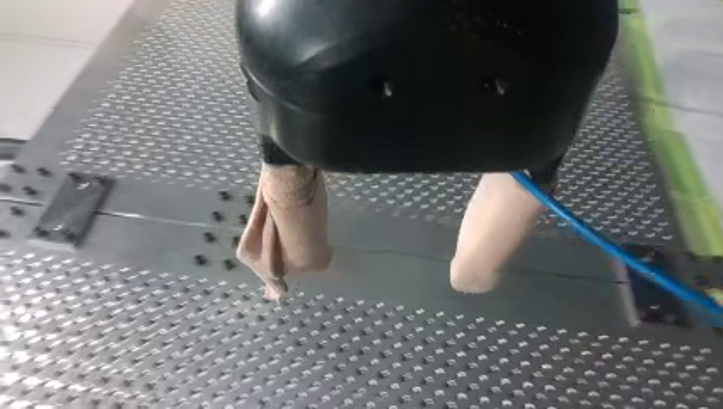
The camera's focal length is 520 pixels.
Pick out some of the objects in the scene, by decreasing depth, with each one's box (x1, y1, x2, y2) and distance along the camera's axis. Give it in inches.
green tape: [619, 0, 723, 256]; 24.4 in
black metal bracket: [29, 172, 113, 251]; 21.9 in

